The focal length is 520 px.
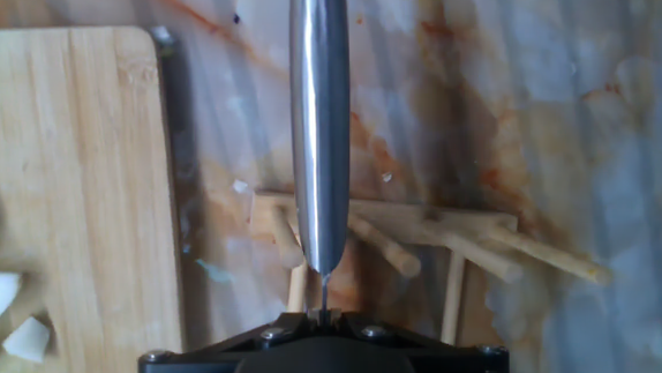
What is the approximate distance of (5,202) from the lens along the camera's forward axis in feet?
0.82

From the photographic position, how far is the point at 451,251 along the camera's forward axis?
0.32 meters

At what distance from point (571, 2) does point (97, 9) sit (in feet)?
0.89

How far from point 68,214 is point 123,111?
5.7 centimetres

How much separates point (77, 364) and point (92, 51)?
0.16m

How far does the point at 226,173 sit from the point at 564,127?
0.21 metres

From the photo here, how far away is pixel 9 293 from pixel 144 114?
0.342 feet

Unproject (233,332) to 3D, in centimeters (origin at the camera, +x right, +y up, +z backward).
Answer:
(-5.6, -8.3, -30.0)

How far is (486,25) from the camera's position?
30.7 centimetres

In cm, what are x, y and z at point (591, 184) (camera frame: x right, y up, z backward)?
(16.7, 0.2, -33.5)

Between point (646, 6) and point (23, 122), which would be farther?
point (646, 6)

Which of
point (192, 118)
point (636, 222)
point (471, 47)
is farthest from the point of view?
point (636, 222)

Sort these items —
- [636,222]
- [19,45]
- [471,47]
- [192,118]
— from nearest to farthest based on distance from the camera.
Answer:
[19,45], [192,118], [471,47], [636,222]

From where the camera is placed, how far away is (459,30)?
304mm

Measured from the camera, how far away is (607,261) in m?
0.34

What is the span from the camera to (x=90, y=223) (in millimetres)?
260

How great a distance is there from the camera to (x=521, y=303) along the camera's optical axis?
0.34 meters

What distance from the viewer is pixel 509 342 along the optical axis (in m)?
0.34

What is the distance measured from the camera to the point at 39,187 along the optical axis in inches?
9.98

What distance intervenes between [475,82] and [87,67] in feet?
0.69

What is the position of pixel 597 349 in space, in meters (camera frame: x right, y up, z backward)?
(0.179, -0.109, -0.352)

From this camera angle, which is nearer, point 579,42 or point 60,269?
point 60,269

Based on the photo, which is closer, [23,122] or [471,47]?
[23,122]
